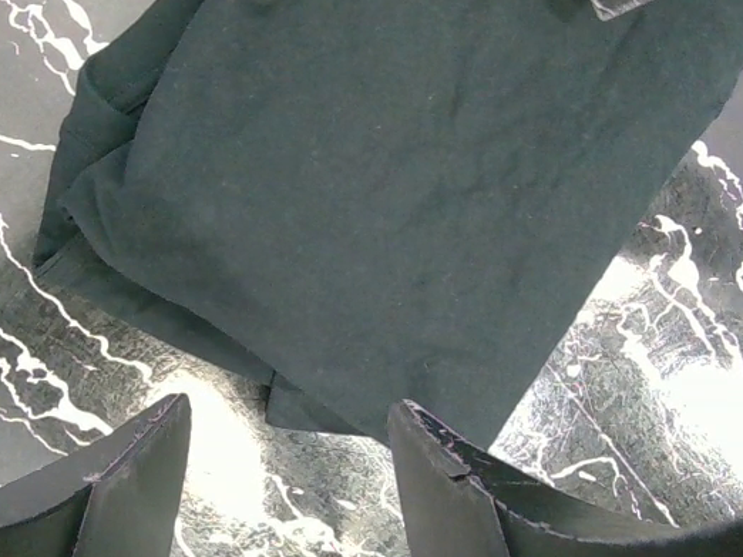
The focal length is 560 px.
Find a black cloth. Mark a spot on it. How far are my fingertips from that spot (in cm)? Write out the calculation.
Where the fingertips would meet: pixel (289, 410), depth ≈ 14.9 cm
Black cloth: pixel (362, 198), depth ≈ 24.3 cm
Ahead = object depth - fingertip depth = 24.3 - 14.9 = 9.4 cm
Right of the fingertips ≈ 3.1 cm
Down from the fingertips ≈ -8.0 cm
Distance = √(ahead² + right² + down²) = √(9.4² + 3.1² + (-8.0)²) = 12.7 cm
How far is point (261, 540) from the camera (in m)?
0.30
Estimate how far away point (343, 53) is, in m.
0.23
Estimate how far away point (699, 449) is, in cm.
32.3
